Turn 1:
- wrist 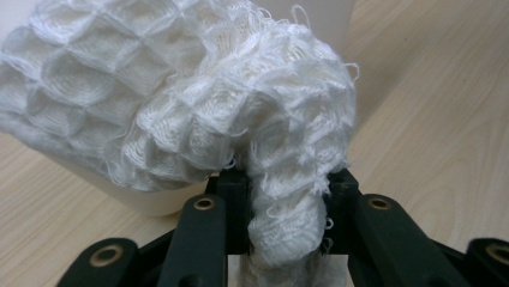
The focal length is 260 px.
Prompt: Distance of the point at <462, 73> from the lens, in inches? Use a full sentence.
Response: The point at <462, 73> lies at roughly 9.7 inches from the camera.

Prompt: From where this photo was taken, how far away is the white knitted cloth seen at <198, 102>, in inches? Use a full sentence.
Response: The camera sees the white knitted cloth seen at <198, 102> at a depth of 2.9 inches.

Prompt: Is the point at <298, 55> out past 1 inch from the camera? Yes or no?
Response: yes

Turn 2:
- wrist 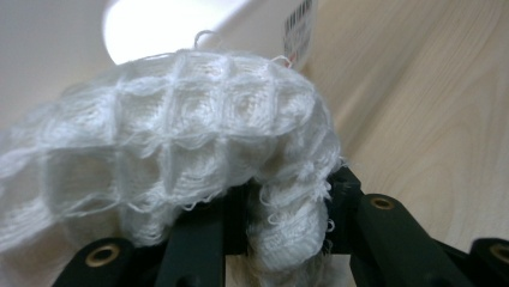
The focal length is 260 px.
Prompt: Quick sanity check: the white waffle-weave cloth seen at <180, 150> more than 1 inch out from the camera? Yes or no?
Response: yes

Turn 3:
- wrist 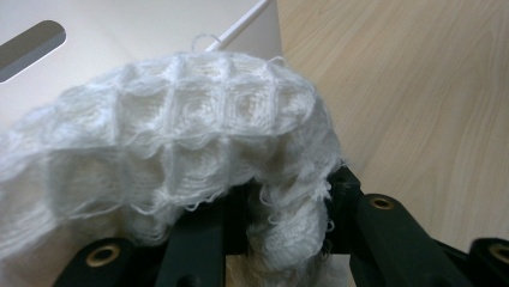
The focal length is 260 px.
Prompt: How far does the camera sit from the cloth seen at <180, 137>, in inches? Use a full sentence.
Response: The estimated depth of the cloth seen at <180, 137> from the camera is 2.4 inches.

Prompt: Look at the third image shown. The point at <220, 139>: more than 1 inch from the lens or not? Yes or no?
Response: yes

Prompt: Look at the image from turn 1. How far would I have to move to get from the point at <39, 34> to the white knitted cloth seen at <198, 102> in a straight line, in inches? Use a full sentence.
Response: Measured in 3D, the distance from the point at <39, 34> to the white knitted cloth seen at <198, 102> is 1.7 inches.

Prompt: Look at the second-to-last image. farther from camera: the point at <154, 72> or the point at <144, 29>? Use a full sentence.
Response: Of the point at <154, 72> and the point at <144, 29>, the one farther from the camera is the point at <144, 29>.

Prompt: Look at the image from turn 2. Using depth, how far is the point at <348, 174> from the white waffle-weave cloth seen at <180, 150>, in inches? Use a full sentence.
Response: The vector from the point at <348, 174> to the white waffle-weave cloth seen at <180, 150> has a length of 2.1 inches.

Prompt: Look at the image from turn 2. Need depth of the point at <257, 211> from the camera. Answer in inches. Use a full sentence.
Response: Looking through the camera, the point at <257, 211> is about 2.9 inches away.

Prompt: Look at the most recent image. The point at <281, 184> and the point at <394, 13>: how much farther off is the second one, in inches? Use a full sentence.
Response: The extra depth of the point at <394, 13> over the point at <281, 184> is 10.2 inches.

